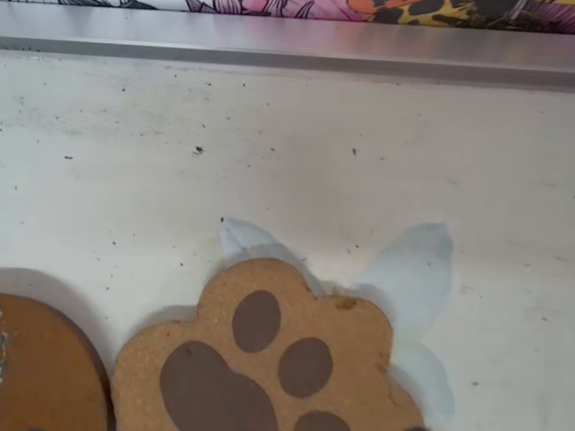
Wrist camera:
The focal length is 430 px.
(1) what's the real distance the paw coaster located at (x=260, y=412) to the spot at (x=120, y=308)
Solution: Just about 7.5 cm.
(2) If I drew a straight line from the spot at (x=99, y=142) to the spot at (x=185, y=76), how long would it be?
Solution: Roughly 5.3 cm.
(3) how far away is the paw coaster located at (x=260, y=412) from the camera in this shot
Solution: Depth: 18.0 cm.
